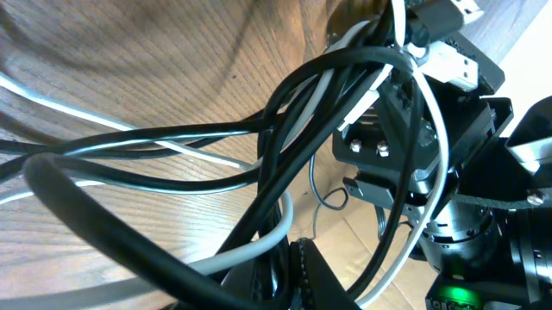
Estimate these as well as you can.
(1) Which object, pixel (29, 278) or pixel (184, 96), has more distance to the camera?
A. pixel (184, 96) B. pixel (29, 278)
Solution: B
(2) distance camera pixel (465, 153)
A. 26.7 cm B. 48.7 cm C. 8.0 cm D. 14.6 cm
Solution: D
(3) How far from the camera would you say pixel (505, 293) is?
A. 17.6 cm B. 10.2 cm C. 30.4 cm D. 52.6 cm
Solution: A
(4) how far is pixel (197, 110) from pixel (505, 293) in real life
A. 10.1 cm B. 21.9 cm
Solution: B
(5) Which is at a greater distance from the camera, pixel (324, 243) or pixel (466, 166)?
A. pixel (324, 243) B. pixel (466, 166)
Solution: A
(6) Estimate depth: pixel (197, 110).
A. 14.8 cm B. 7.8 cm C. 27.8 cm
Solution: A
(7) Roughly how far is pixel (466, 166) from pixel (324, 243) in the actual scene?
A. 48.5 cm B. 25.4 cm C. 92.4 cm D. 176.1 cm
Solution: C
